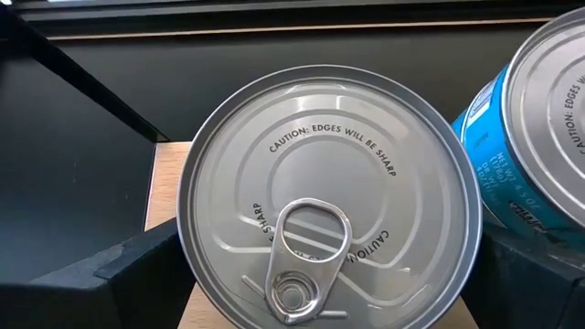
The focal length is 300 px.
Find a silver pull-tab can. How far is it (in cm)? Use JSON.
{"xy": [330, 197], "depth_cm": 8.3}
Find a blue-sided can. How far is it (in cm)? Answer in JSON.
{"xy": [536, 128], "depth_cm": 8.4}
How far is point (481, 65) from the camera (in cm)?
20.7
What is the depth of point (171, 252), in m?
0.079
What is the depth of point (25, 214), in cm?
20.7
